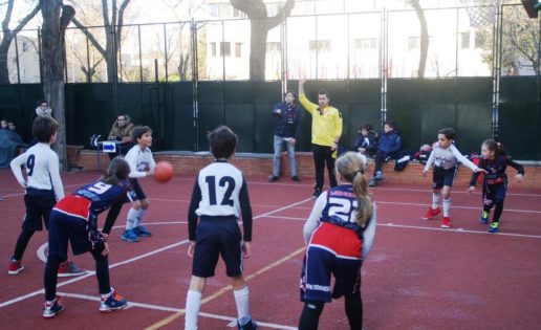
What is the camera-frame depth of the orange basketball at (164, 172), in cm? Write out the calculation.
Edge pixels: (163, 161), (163, 183)
Actual size parallel to the image plane ~ 27.4 cm
Size in the image = 183 - 161 = 22 px
Focal length ~ 590 px
Distance from the camera = focal length * actual size / size in the image = 590 * 27.4 / 22 = 734.8 cm
